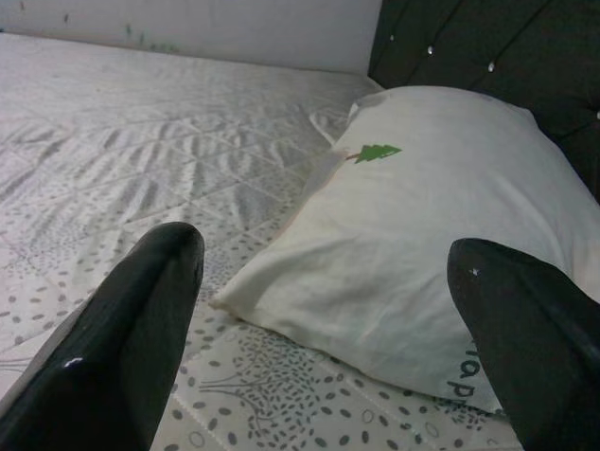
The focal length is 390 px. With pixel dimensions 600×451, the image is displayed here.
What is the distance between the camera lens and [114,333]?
0.198ft

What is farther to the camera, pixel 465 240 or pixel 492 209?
pixel 492 209

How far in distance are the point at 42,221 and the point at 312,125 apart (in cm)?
58.5

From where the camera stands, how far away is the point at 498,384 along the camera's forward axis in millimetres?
80

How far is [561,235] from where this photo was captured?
28.2 cm

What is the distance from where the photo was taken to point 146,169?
572mm

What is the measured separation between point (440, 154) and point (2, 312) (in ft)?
1.317

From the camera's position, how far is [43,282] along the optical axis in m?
0.355

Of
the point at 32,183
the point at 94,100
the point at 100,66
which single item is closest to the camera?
the point at 32,183

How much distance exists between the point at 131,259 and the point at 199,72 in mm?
1164

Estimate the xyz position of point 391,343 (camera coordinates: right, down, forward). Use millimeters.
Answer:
(73, 94, 309)

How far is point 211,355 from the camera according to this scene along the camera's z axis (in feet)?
1.029

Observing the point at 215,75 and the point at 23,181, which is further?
the point at 215,75

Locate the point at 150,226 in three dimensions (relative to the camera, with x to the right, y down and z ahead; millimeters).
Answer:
(-174, 2, 454)

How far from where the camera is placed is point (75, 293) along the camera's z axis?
34.9 cm

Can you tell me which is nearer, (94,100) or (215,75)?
(94,100)

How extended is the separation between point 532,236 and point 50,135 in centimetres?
68.6

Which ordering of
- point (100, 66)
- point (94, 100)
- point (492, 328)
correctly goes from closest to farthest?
1. point (492, 328)
2. point (94, 100)
3. point (100, 66)

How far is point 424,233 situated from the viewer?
0.295 m

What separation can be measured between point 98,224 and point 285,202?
0.238 metres

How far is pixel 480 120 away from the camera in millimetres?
423

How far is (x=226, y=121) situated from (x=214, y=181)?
275mm

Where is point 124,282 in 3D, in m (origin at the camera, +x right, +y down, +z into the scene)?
(-0.032, 0.010, 0.070)
